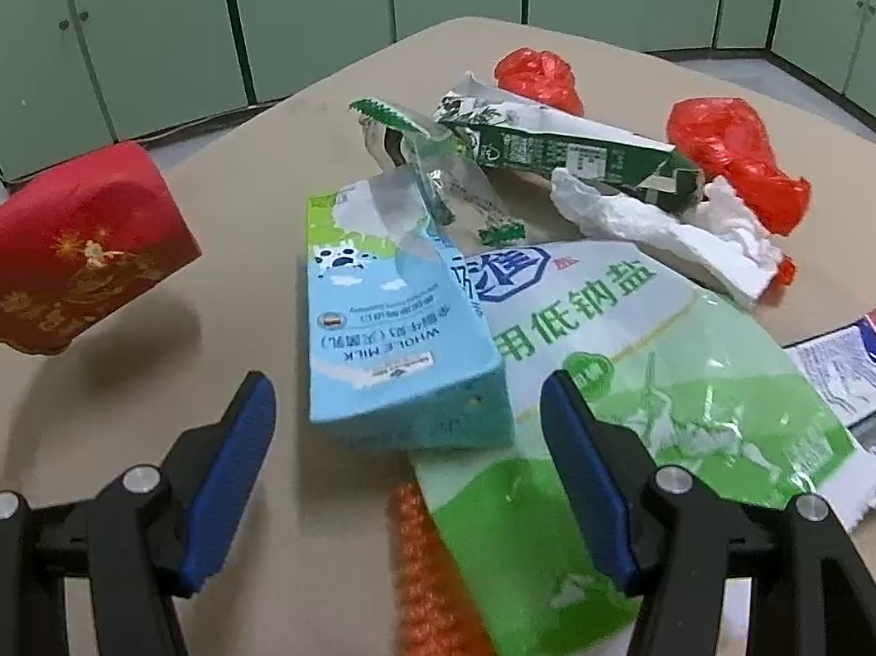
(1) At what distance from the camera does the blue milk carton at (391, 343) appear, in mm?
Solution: Close to 134 mm.
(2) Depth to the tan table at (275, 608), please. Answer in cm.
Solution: Looks like 11.9 cm.
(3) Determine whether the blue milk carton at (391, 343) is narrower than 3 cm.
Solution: No.
